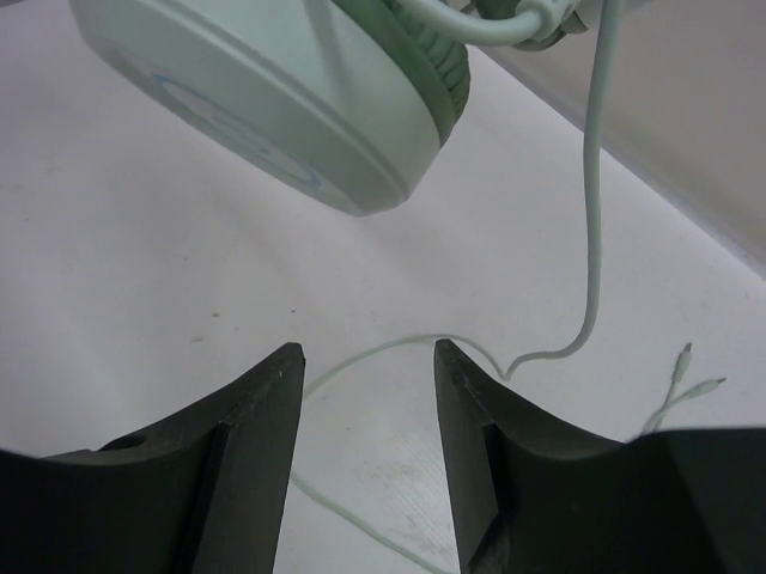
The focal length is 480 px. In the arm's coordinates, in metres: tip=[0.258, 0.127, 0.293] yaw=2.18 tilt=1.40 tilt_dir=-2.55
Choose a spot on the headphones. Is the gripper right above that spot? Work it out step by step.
Headphones: at (339, 96)
Where the gripper would land: (340, 479)
Offset right in the image: about -0.012 m
Offset up in the image: about 0.021 m
Image right, in the arm's axes = (cos(yaw), sin(yaw)) = (cos(2.18), sin(2.18)) = (-0.572, 0.820)
Image up, in the arm's axes = (-sin(yaw), cos(yaw)) = (-0.820, -0.572)
Move = offset right * image right + offset up * image up = -0.012 * (-0.572, 0.820) + 0.021 * (-0.820, -0.572) = (-0.010, -0.022) m
Target = tip + move = (0.258, 0.127) + (-0.010, -0.022) = (0.248, 0.105) m
Length of the move = sqrt((-0.010)^2 + (-0.022)^2) = 0.024 m
Lined up (within 0.02 m)? 0.024 >= 0.02, so no
